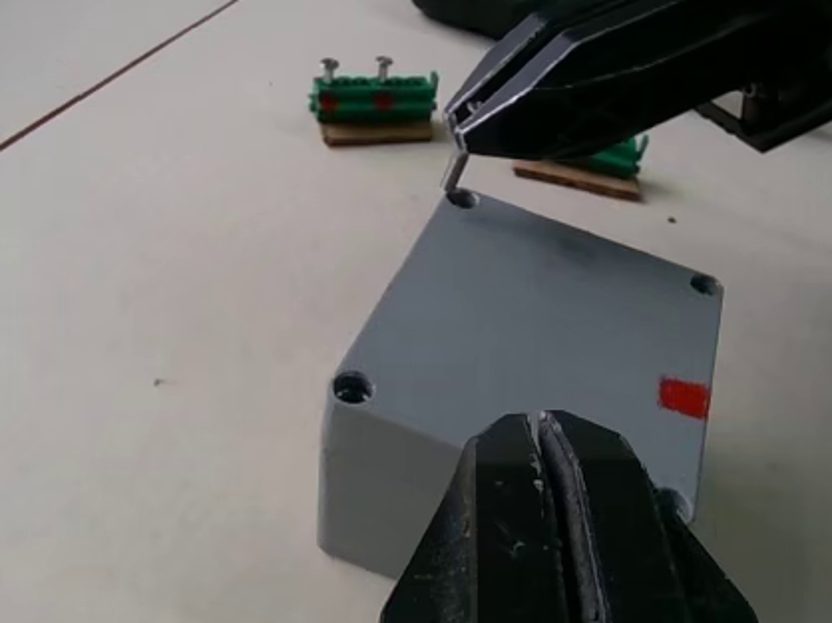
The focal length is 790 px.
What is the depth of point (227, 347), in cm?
22.0
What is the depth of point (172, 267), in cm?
23.5
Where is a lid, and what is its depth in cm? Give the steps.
Location: (560, 309)
Edges: (385, 293), (709, 405)
Apparent span = sqrt((709 - 385)**2 + (405 - 293)**2) = 343 px
Physical span ~ 7.1 cm
Distance from the camera = focal length * physical span / apparent span = 790 * 7.1 / 343 = 16.4 cm
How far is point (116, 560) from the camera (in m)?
0.173
